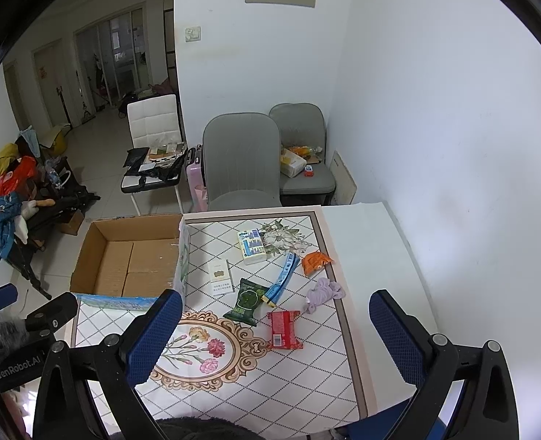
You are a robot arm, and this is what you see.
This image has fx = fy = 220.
What is the distance between the camera and the green snack bag @ column 247, row 302?
About 520mm.
Report the depth value at the lilac cloth @ column 324, row 293.
About 554mm.
Estimate depth: the orange packet @ column 314, row 262.
About 602mm.
What's the depth of the red packet @ column 283, row 329 in this frame?
About 496mm.
How far apart, point to point, are the blue strip @ column 283, row 278 and the green snack bag @ column 247, row 302?
About 123mm.
How far into the scene is the white tissue pack @ column 253, row 246, counting from the camera?
About 623mm.
Estimate the distance between the camera and the blue strip @ column 283, row 278.
About 592mm.
